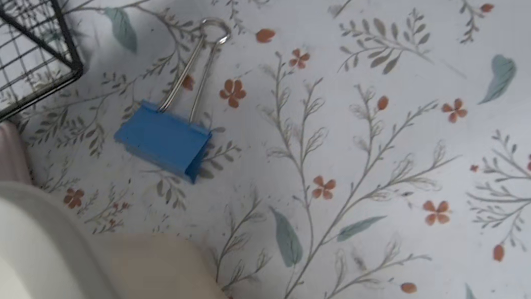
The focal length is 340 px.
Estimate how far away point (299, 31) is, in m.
0.21
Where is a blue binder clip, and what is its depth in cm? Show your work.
Position in the image: (161, 137)
Edges: (152, 163), (219, 19)
Span in the image = sqrt((219 - 152)^2 + (163 - 19)^2) = 159 px
Actual span: about 9.7 cm
Distance = focal length * actual span / span in the image = 340 * 9.7 / 159 = 20.7 cm
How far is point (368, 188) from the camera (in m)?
0.20
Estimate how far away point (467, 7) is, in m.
0.20
